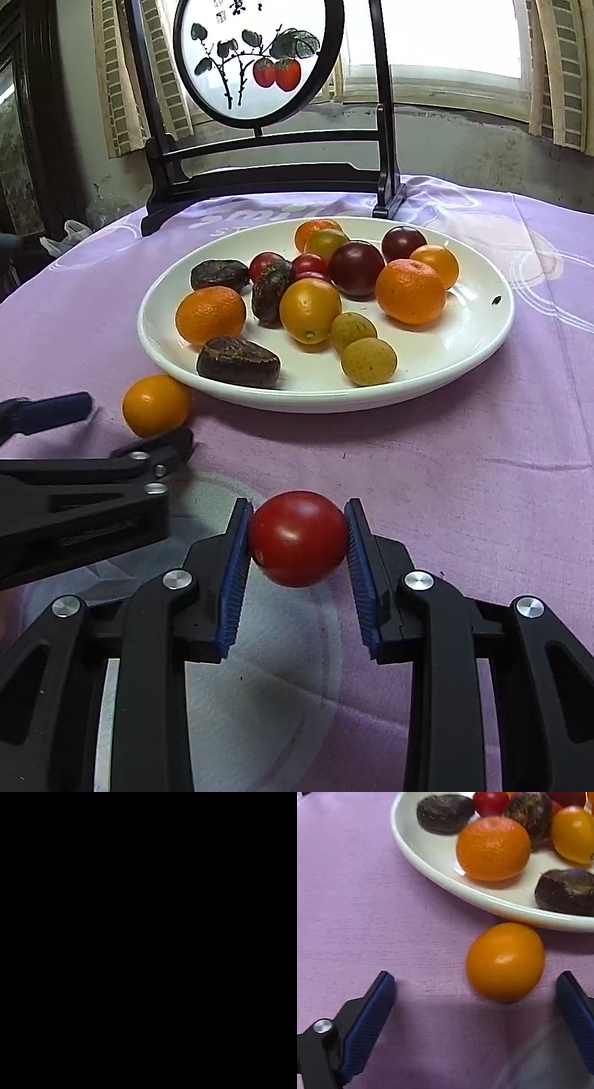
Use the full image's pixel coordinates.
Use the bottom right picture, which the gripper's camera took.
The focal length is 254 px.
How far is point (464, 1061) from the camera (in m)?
0.10
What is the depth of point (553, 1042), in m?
0.11
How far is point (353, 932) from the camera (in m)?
0.15
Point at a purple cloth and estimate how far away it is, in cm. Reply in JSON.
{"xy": [305, 895], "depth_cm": 16.6}
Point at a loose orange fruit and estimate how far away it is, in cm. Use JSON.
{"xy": [504, 961], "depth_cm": 10.4}
